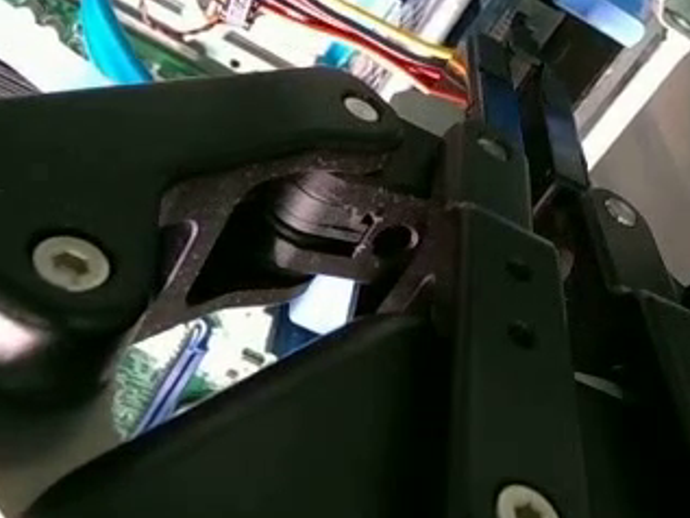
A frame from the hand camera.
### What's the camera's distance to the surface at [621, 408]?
The depth is 92 mm.

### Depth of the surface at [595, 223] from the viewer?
Roughly 117 mm from the viewpoint.

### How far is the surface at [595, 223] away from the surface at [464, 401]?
roughly 52 mm

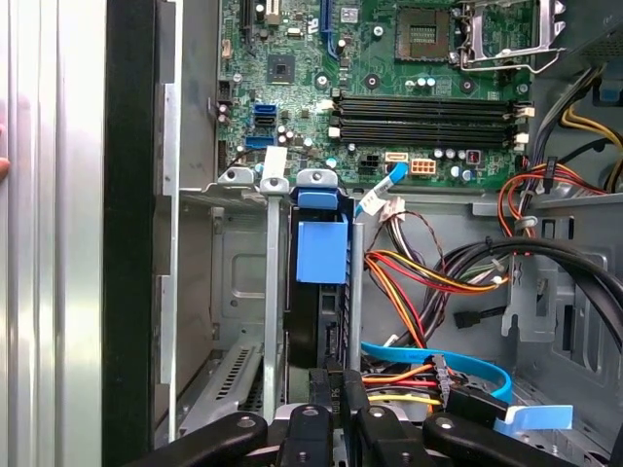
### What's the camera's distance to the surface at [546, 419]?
The depth is 121 mm.

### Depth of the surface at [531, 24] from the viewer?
Roughly 295 mm from the viewpoint.

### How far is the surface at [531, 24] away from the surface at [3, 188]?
roughly 447 mm

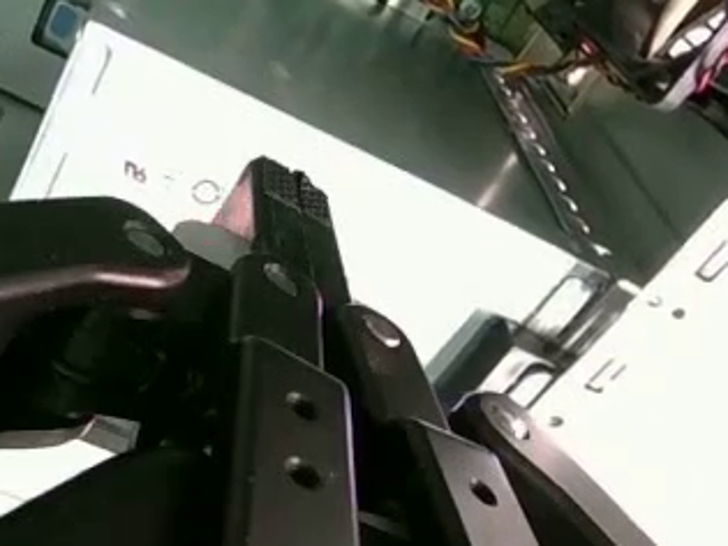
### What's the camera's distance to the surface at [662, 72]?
The depth is 215 mm.

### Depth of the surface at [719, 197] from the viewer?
Roughly 212 mm from the viewpoint.

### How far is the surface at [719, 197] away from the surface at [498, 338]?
roughly 60 mm

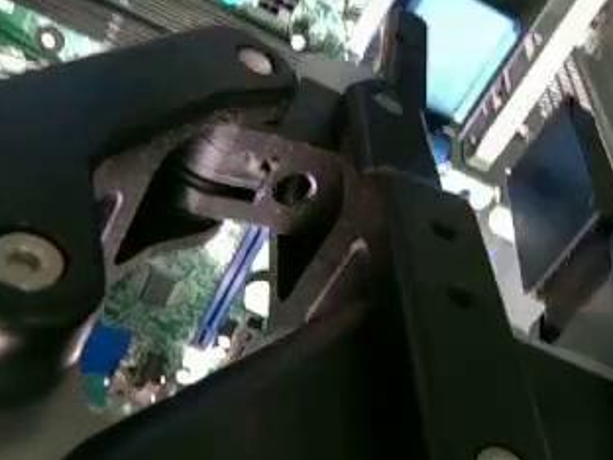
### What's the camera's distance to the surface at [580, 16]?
The depth is 156 mm.

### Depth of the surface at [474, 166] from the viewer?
Roughly 181 mm from the viewpoint.

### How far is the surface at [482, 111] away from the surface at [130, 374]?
roughly 303 mm

